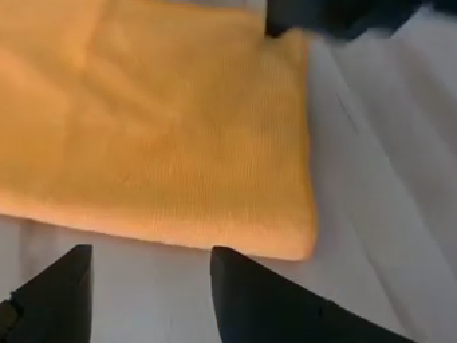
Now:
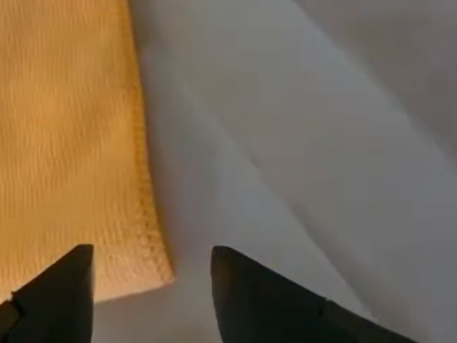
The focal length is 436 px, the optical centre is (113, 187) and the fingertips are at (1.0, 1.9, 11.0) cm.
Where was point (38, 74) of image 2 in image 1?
[248, 127]
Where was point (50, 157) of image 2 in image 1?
[247, 170]
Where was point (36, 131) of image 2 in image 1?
[241, 154]
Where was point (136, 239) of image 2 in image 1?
[294, 230]
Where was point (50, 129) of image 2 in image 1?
[250, 156]
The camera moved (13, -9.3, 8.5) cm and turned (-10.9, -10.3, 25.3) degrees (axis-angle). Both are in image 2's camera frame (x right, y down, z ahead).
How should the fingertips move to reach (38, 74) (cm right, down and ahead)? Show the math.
Match in image 1: (248, 127)
Lens distortion: small
Corrected for the turn = (248, 127) rotated by (10.9, 10.3, -25.3) degrees = (284, -45)
Shift in x = 284 - 38 = 246 px
Pixels from centre = 284 - 113 = 171 px
Depth = (focal length * move right - pixels from centre * move ahead) / shift = (436 * 13 - 171 * 8.5) / 246 = (5668 - 1453.5) / 246 = 4214.5 / 246 = 17.1 cm
Right of the camera = (x - centre x) * depth / focal length = (38 - 113) * 17.1 / 436 = -2.9 cm
Down from the camera = (y - centre y) * depth / focal length = (74 - 187) * 17.1 / 436 = -4.4 cm
From the fingertips = (right, down, depth) - fingertips = (-2.9, -4.4, 17.1) - (1.0, 1.9, 11.0) = (-3.9, -6.3, 6.1) cm
If I closed now, would that point be between the fingertips? no
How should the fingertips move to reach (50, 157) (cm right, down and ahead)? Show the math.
Match in image 1: (247, 170)
Lens distortion: small
Corrected for the turn = (247, 170) rotated by (10.9, 10.3, -25.3) degrees = (301, 2)
Shift in x = 301 - 50 = 251 px
Pixels from centre = 301 - 113 = 188 px
Depth = (focal length * move right - pixels from centre * move ahead) / shift = (436 * 13 - 188 * 8.5) / 251 = (5668 - 1598) / 251 = 4070 / 251 = 16.2 cm
Right of the camera = (x - centre x) * depth / focal length = (50 - 113) * 16.2 / 436 = -2.3 cm
Down from the camera = (y - centre y) * depth / focal length = (157 - 187) * 16.2 / 436 = -1.1 cm
From the fingertips = (right, down, depth) - fingertips = (-2.3, -1.1, 16.2) - (1.0, 1.9, 11.0) = (-3.3, -3.0, 5.2) cm
If I closed now, would that point be between the fingertips? no
